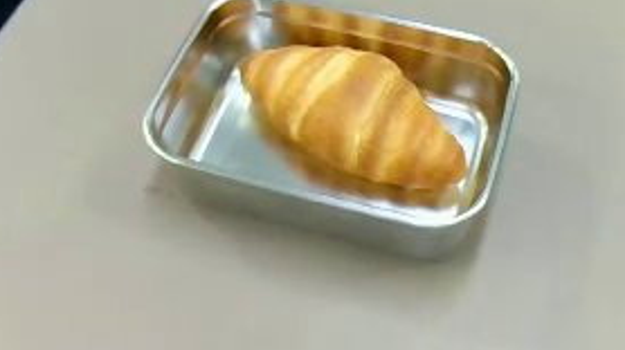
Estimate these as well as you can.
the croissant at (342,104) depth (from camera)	436 mm.
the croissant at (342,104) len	136 mm.
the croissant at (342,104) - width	68 mm.
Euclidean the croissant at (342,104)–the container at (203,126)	93 mm.
